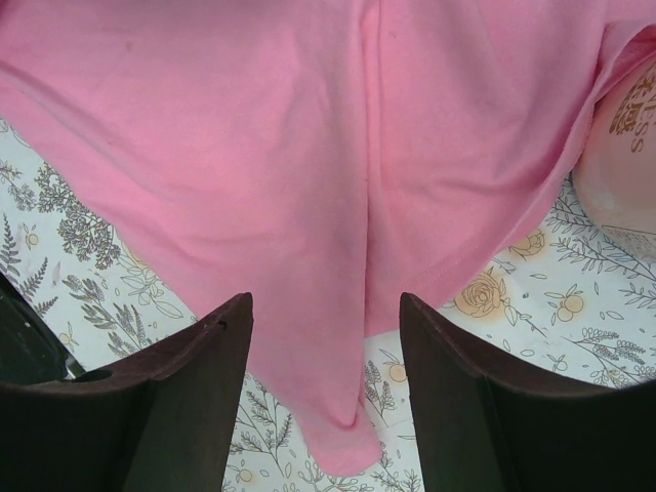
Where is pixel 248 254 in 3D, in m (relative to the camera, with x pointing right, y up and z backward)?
(-0.049, -0.003, -0.247)

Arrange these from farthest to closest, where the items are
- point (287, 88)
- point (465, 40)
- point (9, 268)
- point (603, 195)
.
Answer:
1. point (9, 268)
2. point (287, 88)
3. point (465, 40)
4. point (603, 195)

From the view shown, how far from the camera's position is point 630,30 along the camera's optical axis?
17.3cm

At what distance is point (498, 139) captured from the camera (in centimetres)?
21.5

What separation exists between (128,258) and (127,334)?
0.053 m

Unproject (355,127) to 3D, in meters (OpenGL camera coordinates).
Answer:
(0.014, 0.064, -0.211)

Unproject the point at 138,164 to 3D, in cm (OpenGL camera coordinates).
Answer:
(-11.9, 5.4, -25.2)

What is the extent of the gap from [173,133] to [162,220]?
0.055 meters

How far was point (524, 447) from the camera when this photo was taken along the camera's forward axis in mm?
56

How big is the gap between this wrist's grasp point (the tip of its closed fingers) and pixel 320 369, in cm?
10.0

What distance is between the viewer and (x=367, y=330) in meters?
0.236

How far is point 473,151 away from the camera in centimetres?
21.8

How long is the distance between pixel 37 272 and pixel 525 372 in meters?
0.316

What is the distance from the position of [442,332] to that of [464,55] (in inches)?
6.56

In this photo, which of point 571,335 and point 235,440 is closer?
point 571,335

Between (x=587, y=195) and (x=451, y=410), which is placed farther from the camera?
(x=587, y=195)

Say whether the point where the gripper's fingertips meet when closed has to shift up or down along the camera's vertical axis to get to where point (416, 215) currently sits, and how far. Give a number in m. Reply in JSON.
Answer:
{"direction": "up", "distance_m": 0.039}

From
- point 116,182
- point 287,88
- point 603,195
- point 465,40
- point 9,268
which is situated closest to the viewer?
point 603,195

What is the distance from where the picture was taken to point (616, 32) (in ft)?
0.595

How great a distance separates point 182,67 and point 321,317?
17.1cm

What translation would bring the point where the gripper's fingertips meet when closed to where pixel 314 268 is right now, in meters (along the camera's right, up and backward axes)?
(-0.007, 0.009, -0.083)

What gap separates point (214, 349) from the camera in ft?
0.330

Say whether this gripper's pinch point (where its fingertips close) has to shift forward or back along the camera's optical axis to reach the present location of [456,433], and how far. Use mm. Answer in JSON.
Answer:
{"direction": "back", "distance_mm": 67}

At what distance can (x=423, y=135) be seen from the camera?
0.222 meters

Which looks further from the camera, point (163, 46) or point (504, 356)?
point (163, 46)

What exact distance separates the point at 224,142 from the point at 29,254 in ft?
0.547

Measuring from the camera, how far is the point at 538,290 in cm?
22.4
